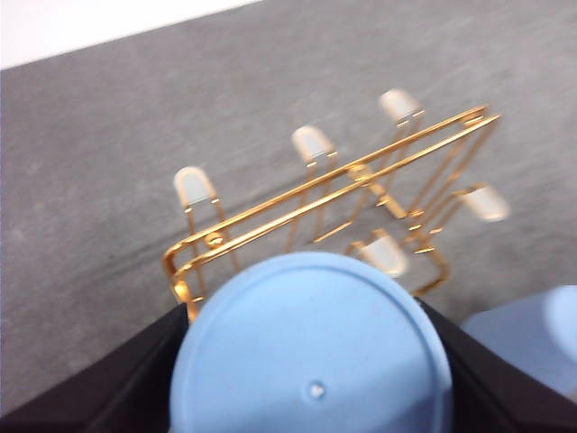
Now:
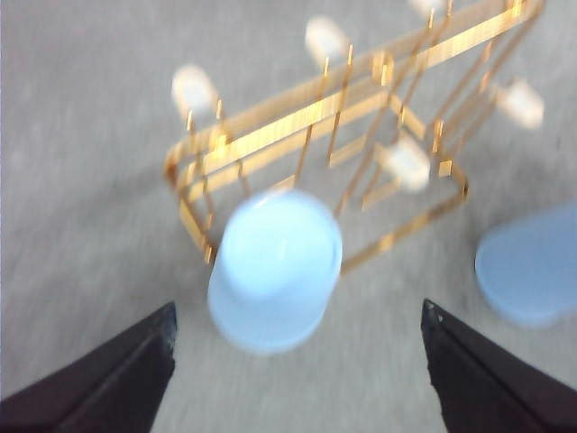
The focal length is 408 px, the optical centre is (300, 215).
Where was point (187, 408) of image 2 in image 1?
out of view
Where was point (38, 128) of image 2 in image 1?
[40, 206]
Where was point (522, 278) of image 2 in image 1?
hidden
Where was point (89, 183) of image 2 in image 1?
[85, 260]
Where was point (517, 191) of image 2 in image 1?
[492, 274]
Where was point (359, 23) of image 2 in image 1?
[344, 116]
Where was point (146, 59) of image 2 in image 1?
[148, 144]
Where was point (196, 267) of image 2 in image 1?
hidden
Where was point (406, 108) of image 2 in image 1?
[386, 194]
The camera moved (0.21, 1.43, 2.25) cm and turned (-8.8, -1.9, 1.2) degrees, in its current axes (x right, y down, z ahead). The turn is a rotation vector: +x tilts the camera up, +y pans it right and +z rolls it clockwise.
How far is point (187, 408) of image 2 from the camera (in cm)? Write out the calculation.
Match in image 1: out of view, so can't triangulate
Depth by eye ≈ 30.2 cm
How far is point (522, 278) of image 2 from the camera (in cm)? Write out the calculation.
Match in image 1: hidden, so can't triangulate
Depth by eye ≈ 31.3 cm
